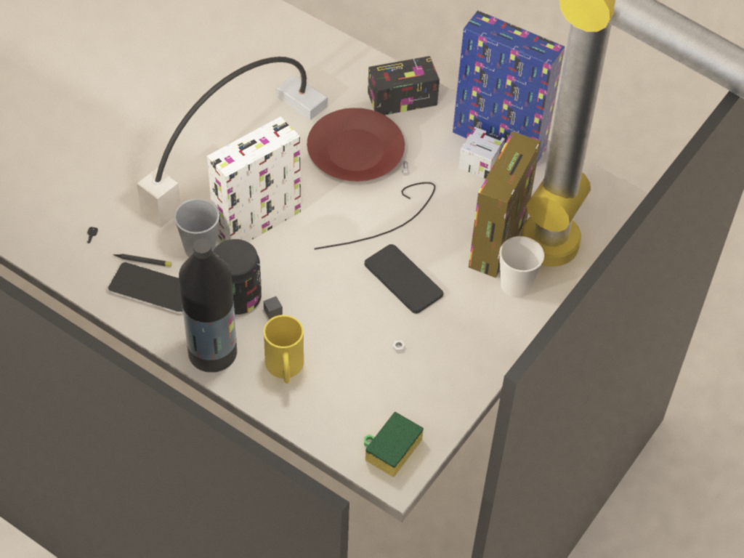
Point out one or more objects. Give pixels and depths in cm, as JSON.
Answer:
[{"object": "box", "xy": [403, 86], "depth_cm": 303.9}]

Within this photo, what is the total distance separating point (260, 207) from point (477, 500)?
930 mm

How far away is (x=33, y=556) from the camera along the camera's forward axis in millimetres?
3258

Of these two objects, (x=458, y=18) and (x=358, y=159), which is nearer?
(x=358, y=159)

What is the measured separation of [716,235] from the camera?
2.841 meters

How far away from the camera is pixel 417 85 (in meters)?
3.048

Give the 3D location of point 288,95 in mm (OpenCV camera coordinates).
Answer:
(-168, -370, 3077)

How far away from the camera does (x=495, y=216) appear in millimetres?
2719

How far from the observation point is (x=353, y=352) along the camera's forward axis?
2.748 meters

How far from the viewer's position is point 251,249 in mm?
2726

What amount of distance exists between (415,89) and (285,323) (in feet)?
2.075

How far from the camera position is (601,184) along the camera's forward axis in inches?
118.17

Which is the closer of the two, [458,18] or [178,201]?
[178,201]

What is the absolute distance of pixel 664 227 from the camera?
2.374 metres

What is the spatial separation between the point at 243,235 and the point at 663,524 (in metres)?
1.179

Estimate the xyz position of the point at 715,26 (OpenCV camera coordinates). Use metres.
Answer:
(0.963, -0.708, 4.283)

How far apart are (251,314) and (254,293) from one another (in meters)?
0.051
